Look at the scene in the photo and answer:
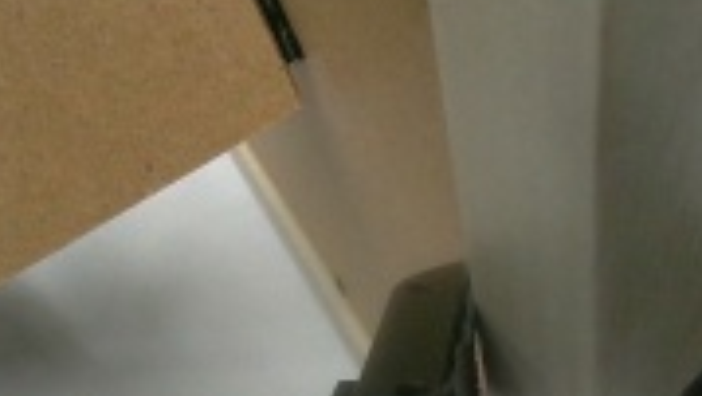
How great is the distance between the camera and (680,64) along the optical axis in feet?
0.17

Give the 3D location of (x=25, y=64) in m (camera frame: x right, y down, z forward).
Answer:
(-0.060, -0.024, 0.177)

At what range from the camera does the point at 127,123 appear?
179mm

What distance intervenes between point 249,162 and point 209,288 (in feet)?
0.17

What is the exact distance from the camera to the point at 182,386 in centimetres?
24.8

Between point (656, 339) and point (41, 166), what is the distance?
140 millimetres

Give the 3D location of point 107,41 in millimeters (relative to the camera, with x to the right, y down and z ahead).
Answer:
(-44, -29, 176)

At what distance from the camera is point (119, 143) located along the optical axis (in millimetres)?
179

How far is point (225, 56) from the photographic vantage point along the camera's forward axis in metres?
0.17

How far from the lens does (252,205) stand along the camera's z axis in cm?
30.2

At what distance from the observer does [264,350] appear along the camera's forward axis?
0.25 meters

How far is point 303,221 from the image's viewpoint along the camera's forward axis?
0.26m

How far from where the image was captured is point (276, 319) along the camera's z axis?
26.3 centimetres

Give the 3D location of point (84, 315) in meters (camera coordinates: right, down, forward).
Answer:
(-0.078, 0.036, 0.271)

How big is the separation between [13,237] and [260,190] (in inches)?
4.78

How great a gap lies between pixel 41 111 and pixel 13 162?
11mm
